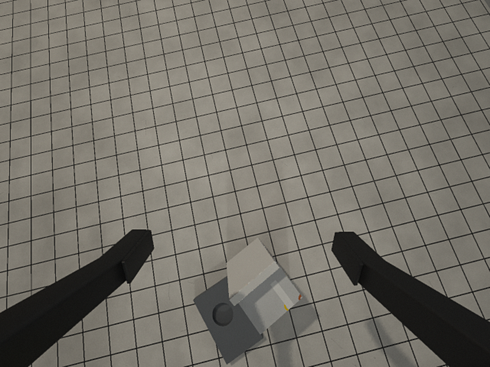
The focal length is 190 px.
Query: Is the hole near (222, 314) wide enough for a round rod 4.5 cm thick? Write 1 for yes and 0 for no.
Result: 0
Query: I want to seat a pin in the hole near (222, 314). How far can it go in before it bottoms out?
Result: around 0.6 cm
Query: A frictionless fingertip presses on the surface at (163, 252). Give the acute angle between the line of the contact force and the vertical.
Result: around 0 deg
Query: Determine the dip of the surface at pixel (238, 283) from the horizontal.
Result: around 75 deg
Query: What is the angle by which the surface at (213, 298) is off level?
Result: around 0 deg
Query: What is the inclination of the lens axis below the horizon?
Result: around 78 deg
